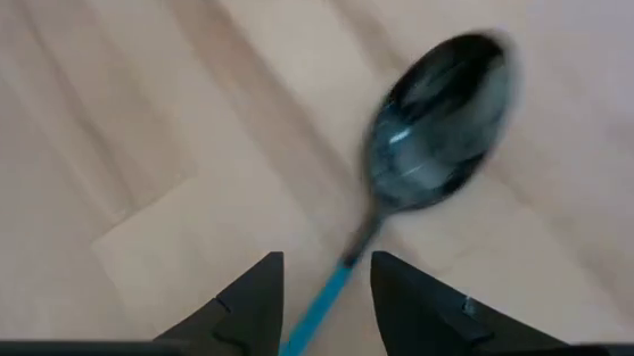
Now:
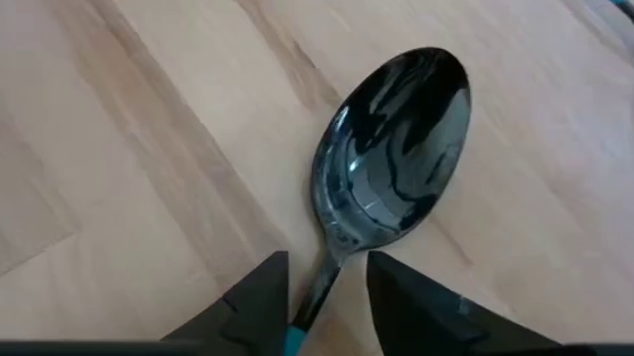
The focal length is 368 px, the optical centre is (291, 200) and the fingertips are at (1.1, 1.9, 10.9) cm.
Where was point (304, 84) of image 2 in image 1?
[373, 53]
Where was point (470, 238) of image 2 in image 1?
[529, 183]
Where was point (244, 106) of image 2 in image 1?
[323, 72]
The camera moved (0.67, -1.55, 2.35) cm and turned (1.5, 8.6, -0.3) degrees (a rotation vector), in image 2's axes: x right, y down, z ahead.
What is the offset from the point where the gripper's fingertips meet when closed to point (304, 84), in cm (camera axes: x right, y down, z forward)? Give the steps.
Match in image 1: (373, 53)
Lens distortion: small, but there's too little parallax to triangulate reliably
Depth by eye ≈ 13.0 cm
Right of the camera = (x - centre x) * depth / focal length = (304 - 291) * 13.0 / 368 = 0.5 cm
Down from the camera = (y - centre y) * depth / focal length = (84 - 200) * 13.0 / 368 = -4.1 cm
Offset = (right, down, depth) - fingertips = (0.5, -4.1, 13.0) - (1.1, 1.9, 10.9) = (-0.6, -6.0, 2.1) cm
If I closed now, would that point be between the fingertips? no
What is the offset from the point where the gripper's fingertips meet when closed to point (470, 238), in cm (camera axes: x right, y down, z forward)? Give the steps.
Match in image 1: (529, 183)
Lens distortion: small
Corrected for the turn = (529, 183) rotated by (-1.5, -8.6, 0.3) degrees = (457, 195)
Disparity in y = 195 - 238 = -43 px
Pixels from centre = 195 - 200 = -5 px
Depth = (focal length * move down - pixels from centre * move ahead) / disparity = (368 * (-1.55) - (-5) * 2.35) / (-43) = (-570.4 - (-11.75)) / (-43) = -558.65 / (-43) = 13.0 cm
Right of the camera = (x - centre x) * depth / focal length = (470 - 291) * 13.0 / 368 = 6.3 cm
Down from the camera = (y - centre y) * depth / focal length = (238 - 200) * 13.0 / 368 = 1.3 cm
Offset = (right, down, depth) - fingertips = (6.3, 1.3, 13.0) - (1.1, 1.9, 10.9) = (5.2, -0.6, 2.1) cm
If I closed now, would that point be between the fingertips? no
